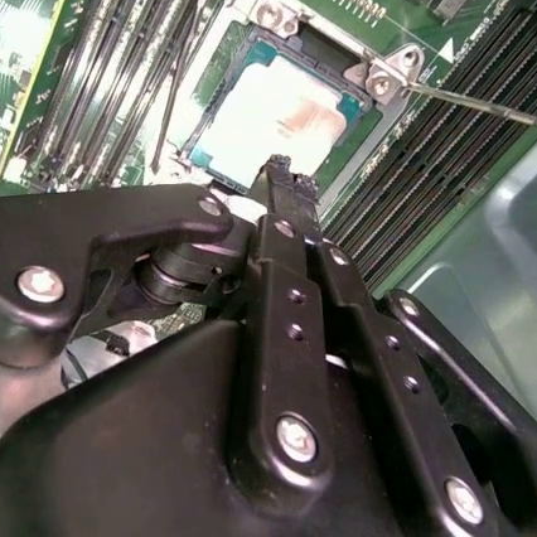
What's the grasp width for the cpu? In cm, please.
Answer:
4.4 centimetres
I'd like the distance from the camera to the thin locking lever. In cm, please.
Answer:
13.9 centimetres
